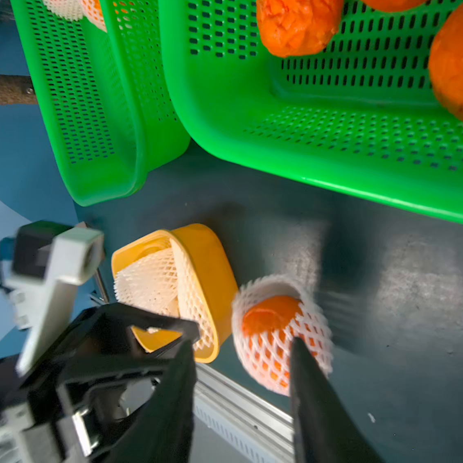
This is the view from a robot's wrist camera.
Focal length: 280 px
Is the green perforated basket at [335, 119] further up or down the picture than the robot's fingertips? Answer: up
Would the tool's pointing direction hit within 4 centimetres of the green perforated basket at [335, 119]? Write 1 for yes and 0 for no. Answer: 0
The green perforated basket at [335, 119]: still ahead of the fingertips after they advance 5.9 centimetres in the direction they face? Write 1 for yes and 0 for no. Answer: 1
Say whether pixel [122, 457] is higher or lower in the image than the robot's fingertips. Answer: lower
